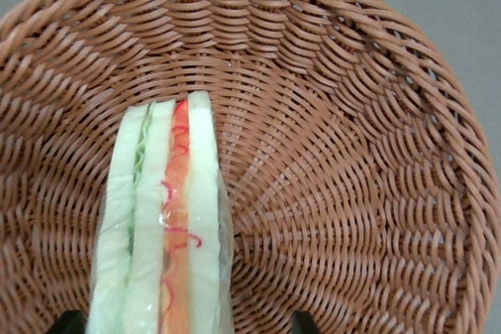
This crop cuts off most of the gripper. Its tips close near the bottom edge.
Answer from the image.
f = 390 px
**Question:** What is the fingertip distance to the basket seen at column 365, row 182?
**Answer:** Something like 13.2 cm.

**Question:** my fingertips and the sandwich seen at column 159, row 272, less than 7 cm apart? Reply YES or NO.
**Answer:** YES

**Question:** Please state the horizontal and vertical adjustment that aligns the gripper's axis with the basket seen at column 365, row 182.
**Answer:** Go 9.9 cm to the right and 5.0 cm up.

